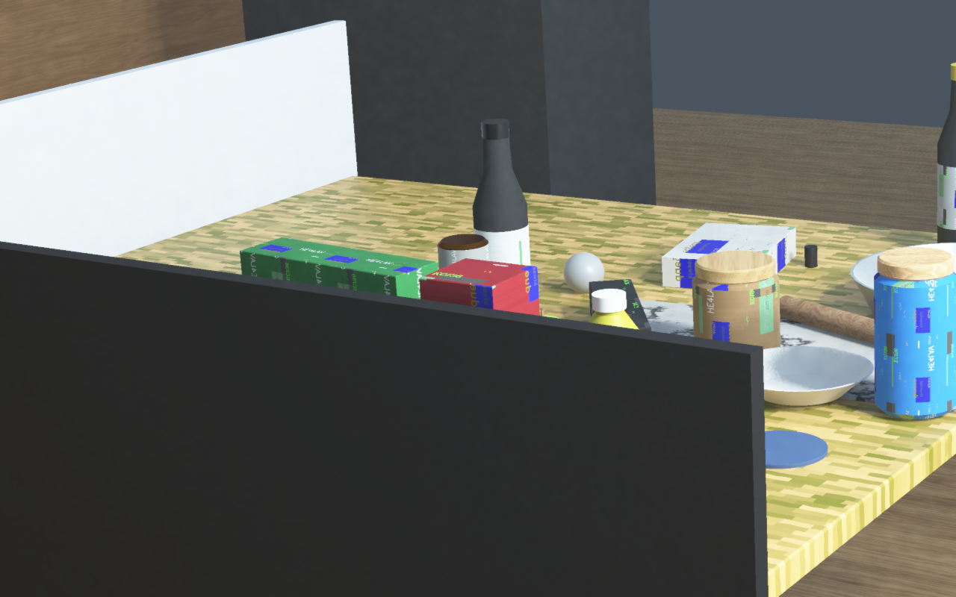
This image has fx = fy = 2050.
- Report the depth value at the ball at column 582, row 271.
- ~2.36 meters
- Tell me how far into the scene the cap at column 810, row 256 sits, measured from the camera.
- ~2.43 meters
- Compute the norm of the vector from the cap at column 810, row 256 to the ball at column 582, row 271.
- ~0.28 meters
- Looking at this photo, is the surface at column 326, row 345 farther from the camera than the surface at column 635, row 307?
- Nope
